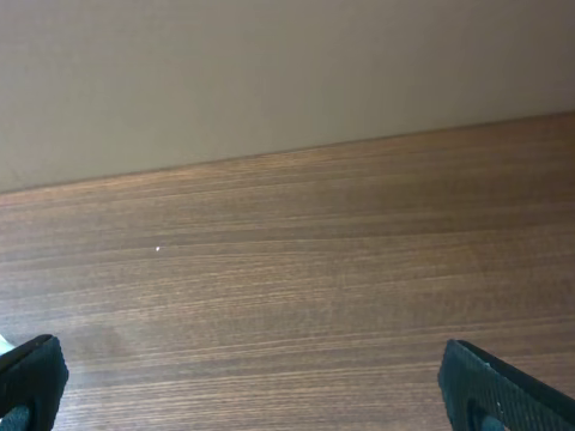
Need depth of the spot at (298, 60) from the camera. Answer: Around 0.36 m.
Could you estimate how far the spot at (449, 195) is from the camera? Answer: Around 0.42 m.
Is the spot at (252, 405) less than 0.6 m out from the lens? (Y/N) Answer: Y.
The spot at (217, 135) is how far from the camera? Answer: Around 0.42 m.
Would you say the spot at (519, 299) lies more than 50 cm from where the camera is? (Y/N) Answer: N.
